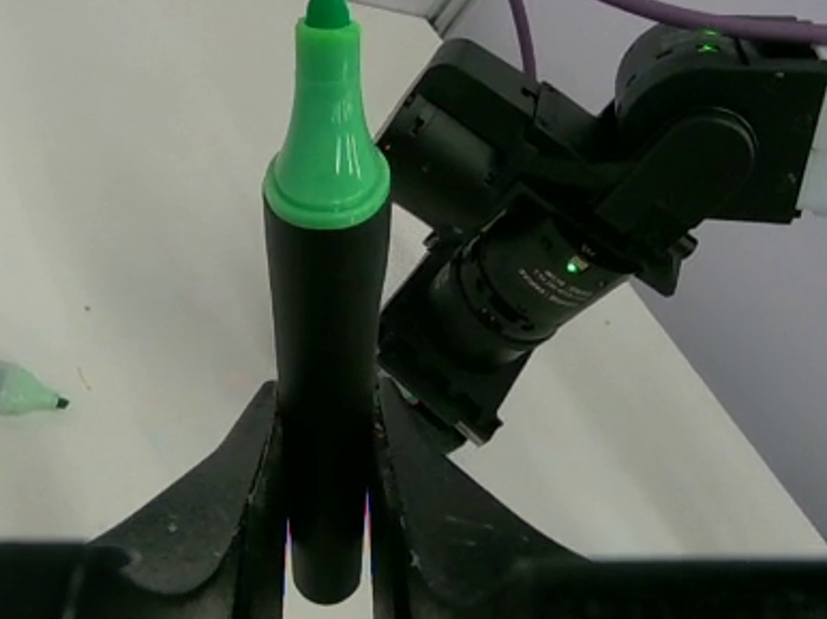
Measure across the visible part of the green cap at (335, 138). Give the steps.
Physical size ≈ 2.4 cm
Edges: (317, 227), (359, 26)
Size in pixels = √((359 − 317)² + (227 − 26)²) = 205 px
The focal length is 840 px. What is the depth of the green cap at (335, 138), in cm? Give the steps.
Depth = focal length × physical size / size in pixels = 840 × 2.4 / 205 = 9.8 cm
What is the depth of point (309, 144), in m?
0.100
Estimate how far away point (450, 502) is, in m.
0.094
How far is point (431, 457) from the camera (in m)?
0.110
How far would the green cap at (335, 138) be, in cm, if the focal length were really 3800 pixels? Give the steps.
Depth = focal length × physical size / size in pixels = 3800 × 2.4 / 205 = 44.5 cm
